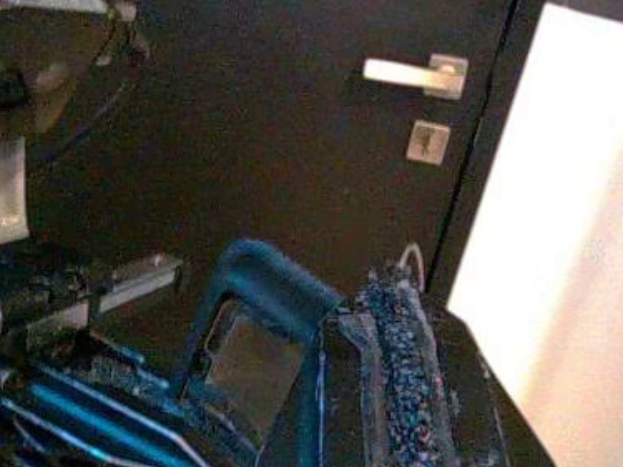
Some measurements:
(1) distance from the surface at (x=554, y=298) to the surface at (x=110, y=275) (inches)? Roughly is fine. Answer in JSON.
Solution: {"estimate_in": 35}
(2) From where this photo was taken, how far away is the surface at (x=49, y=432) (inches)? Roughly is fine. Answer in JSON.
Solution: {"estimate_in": 6}
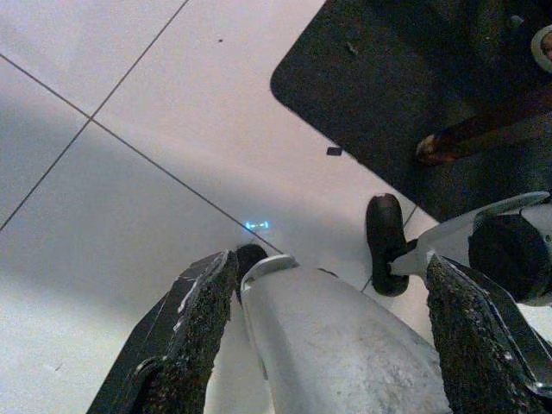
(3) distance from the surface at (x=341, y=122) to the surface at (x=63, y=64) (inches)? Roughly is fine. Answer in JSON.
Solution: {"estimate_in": 20}
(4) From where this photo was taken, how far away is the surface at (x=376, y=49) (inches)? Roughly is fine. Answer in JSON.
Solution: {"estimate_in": 27}
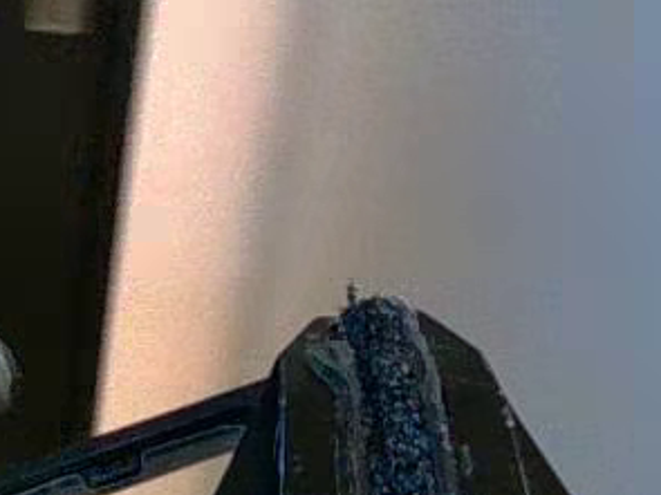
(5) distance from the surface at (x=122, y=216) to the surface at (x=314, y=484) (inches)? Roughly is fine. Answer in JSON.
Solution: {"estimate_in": 38}
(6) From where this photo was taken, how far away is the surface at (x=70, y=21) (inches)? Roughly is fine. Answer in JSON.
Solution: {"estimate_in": 36}
